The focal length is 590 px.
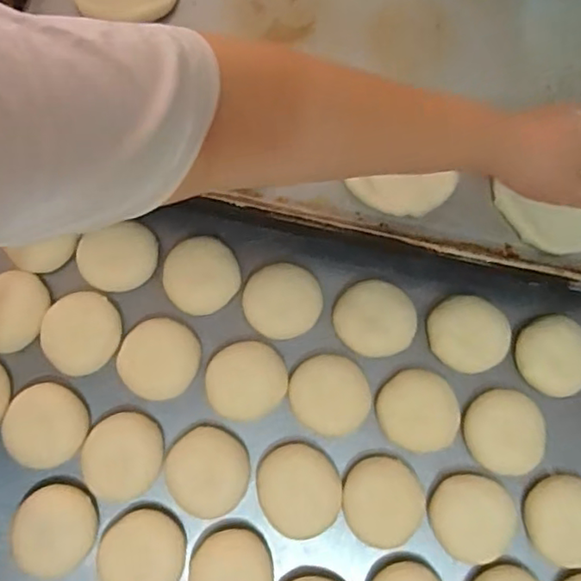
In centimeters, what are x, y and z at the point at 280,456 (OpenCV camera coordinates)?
(-0.8, 13.4, 49.9)

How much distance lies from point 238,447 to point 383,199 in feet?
0.784

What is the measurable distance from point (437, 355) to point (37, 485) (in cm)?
34.9

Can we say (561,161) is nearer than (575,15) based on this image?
Yes

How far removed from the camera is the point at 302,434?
0.517m

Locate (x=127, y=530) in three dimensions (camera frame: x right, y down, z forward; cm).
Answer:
(-13.2, 19.1, 49.4)

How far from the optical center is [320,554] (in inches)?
19.79

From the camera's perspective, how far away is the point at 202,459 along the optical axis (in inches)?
19.56

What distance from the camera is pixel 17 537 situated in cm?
49.4

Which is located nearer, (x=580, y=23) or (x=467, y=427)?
(x=467, y=427)

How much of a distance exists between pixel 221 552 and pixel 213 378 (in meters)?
0.134

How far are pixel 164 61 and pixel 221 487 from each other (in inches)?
13.67

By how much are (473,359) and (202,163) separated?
0.307m

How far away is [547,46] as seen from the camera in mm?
569

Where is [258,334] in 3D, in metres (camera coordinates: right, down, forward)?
(-0.028, 0.036, 0.513)

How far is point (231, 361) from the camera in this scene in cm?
51.4

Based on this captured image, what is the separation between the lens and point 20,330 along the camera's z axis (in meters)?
0.504

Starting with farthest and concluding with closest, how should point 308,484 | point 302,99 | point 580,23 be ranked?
point 580,23
point 308,484
point 302,99

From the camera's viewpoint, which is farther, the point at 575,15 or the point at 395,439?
the point at 575,15

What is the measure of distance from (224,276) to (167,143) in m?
0.255

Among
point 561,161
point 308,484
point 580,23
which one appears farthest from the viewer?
point 580,23

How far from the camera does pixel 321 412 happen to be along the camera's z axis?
1.683 feet

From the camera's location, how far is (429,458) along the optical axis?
1.678ft
